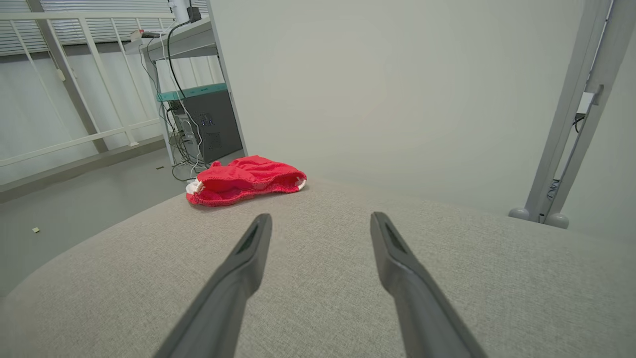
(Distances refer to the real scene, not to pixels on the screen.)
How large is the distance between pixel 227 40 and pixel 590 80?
3.223 feet

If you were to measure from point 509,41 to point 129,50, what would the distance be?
177.3 cm

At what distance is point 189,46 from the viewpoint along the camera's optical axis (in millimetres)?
1012

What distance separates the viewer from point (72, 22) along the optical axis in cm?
161.3

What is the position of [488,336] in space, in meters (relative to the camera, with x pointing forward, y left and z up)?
(0.180, -0.129, -0.105)

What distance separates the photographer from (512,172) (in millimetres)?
534

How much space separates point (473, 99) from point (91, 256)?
2.457 ft

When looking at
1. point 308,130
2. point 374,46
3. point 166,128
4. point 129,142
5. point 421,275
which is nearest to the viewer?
point 421,275

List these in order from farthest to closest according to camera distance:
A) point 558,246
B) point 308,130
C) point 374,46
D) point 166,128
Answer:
point 166,128 > point 308,130 > point 374,46 > point 558,246

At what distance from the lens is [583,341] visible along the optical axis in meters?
0.167

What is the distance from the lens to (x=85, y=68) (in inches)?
69.34

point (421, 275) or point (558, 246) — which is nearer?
point (421, 275)

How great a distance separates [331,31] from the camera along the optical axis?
63.4 centimetres

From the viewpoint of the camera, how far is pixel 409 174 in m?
0.680

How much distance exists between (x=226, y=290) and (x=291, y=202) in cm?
34.4

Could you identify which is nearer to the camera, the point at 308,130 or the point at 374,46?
the point at 374,46

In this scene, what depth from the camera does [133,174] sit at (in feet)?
6.007

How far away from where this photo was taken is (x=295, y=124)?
84.4 centimetres

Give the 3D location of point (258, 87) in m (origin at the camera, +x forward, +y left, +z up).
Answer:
(0.869, 0.212, 0.391)

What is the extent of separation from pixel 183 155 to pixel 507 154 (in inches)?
75.30

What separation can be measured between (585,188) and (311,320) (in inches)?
24.40

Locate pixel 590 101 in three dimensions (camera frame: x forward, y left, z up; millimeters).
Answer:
(419, -495, 175)

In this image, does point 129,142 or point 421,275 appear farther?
point 129,142
